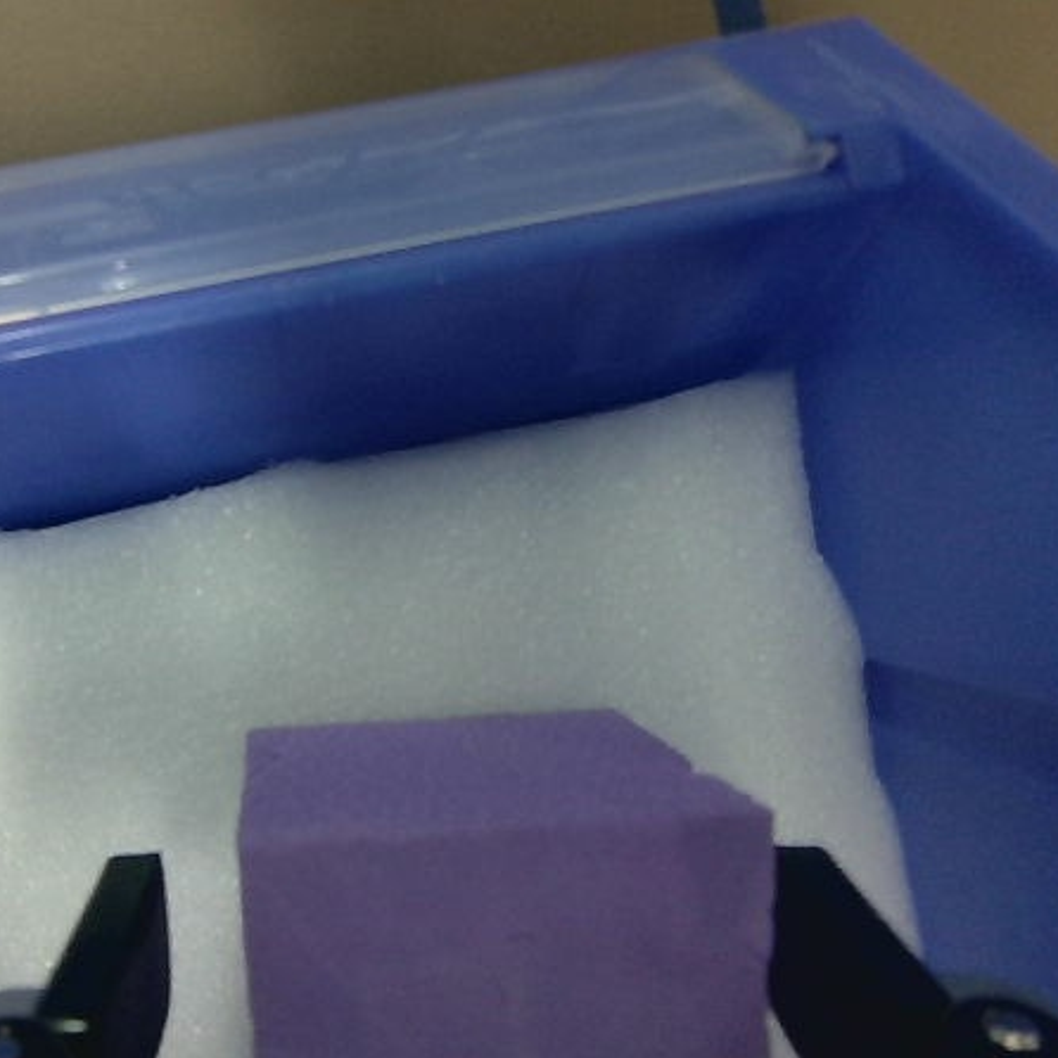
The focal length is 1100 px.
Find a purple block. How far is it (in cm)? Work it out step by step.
Pixel: (499, 886)
Endpoints: (243, 884), (772, 884)
Apparent size = 772 - 243 = 529 px
Physical size ~ 5.7 cm
Depth = focal length * physical size / apparent size = 1100 * 5.7 / 529 = 11.9 cm
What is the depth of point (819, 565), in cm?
18.4
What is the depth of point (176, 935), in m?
0.174
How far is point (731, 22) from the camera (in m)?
0.219
